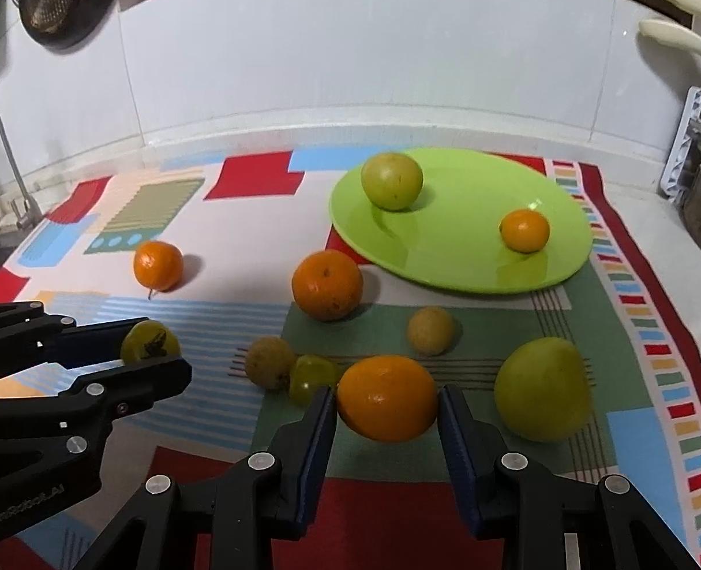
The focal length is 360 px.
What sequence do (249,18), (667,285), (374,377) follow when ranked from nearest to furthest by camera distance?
(374,377) → (667,285) → (249,18)

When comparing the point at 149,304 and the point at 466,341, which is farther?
the point at 149,304

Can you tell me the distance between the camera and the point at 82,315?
0.237 metres

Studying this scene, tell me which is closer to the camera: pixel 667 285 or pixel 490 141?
pixel 667 285

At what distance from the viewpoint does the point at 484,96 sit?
33.5 centimetres

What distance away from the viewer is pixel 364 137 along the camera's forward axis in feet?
1.231

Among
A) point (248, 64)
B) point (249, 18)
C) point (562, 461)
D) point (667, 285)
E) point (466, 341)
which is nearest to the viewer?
point (562, 461)

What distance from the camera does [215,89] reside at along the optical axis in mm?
363

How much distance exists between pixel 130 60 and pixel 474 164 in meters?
0.454

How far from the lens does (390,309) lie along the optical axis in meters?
0.219

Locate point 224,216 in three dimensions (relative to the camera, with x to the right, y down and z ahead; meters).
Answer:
(-0.121, -0.065, 0.319)

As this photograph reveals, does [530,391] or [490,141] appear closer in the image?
[530,391]

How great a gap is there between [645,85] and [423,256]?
0.376m

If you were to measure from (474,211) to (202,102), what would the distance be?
34.8 centimetres

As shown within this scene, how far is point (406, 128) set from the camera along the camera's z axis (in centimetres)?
36.2

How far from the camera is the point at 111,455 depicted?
5.97 inches

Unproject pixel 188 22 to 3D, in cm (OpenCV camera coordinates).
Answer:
(-20.0, -30.6, 30.2)

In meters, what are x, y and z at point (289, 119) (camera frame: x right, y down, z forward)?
(-0.074, -0.193, 0.381)

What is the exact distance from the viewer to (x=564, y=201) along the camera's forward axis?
273 mm

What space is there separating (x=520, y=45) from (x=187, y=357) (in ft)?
1.371

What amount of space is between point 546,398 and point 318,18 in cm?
39.1

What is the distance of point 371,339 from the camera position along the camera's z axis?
8.00 inches

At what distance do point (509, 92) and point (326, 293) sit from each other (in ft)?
1.037
